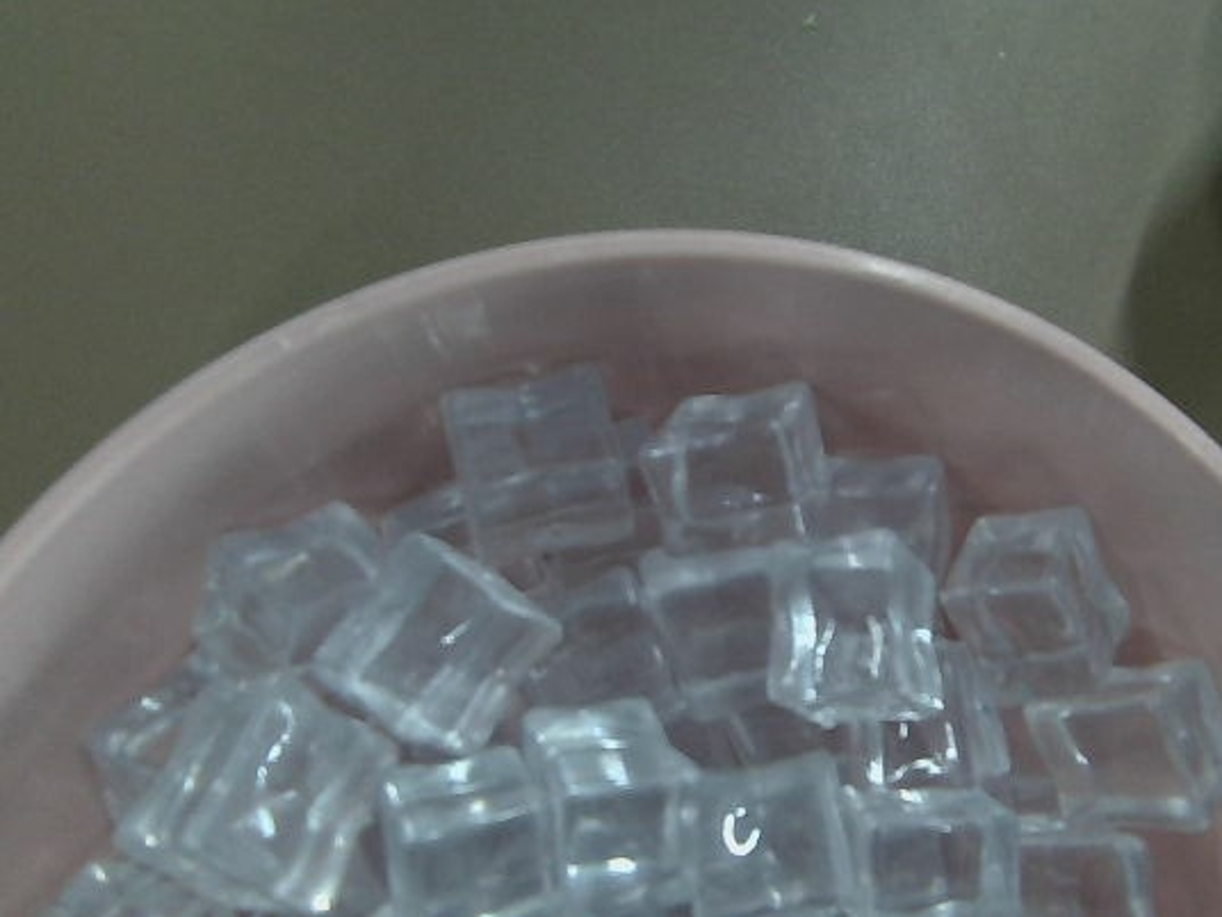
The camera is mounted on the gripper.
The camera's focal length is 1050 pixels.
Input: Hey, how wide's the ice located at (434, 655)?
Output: 2.5 centimetres
